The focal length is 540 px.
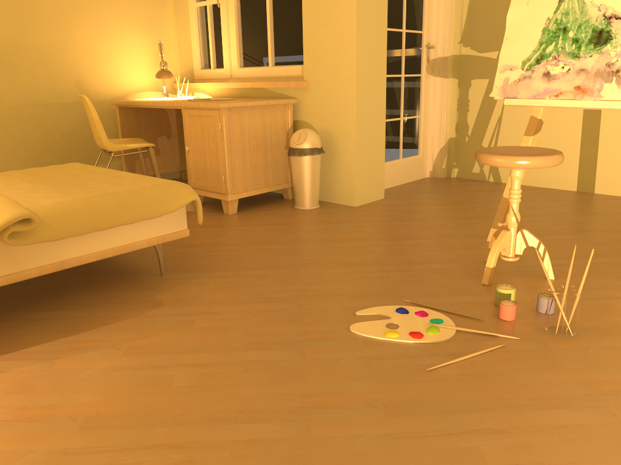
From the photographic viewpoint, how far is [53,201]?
2.05 m

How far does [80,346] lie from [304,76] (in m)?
2.54

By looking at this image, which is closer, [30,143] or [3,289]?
[3,289]

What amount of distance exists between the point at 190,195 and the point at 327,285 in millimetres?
713

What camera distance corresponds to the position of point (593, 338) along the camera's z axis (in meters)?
1.81

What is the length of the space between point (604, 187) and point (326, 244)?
232 centimetres

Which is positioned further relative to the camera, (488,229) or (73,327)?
(488,229)

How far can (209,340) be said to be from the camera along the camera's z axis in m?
1.85

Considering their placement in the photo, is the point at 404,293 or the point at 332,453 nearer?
the point at 332,453

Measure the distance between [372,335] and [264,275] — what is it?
0.75 metres

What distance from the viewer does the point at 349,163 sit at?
3.66 m

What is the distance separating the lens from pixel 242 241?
2.97m

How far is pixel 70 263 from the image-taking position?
6.83ft

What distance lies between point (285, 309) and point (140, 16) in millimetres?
3382

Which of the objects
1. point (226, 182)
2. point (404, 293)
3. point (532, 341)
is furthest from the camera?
point (226, 182)

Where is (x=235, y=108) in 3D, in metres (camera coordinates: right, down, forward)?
(-0.48, -0.80, 3.47)

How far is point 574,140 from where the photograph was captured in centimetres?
397

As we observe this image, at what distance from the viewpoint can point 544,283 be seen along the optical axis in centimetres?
229

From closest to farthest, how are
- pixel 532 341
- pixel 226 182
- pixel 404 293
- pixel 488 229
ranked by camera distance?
pixel 532 341, pixel 404 293, pixel 488 229, pixel 226 182

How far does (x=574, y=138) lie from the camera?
3967 mm

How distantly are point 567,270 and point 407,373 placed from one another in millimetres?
1219

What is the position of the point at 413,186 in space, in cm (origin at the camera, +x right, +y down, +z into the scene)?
(83, -37, 433)

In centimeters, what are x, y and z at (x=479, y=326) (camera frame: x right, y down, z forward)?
(60, 33, 191)
